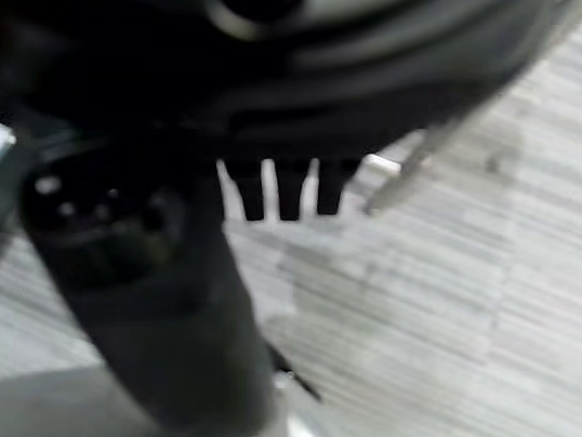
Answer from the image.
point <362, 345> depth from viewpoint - 22.9 inches
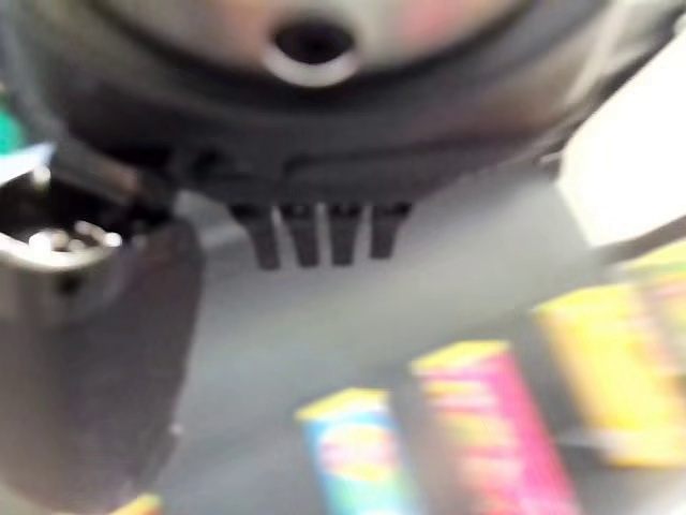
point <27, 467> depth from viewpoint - 3.2 inches
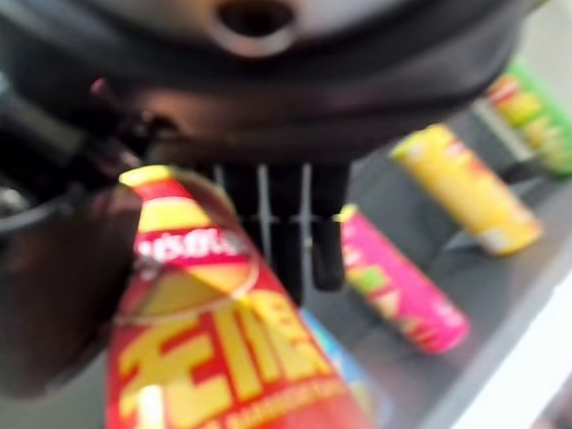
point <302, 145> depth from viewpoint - 2.7 inches
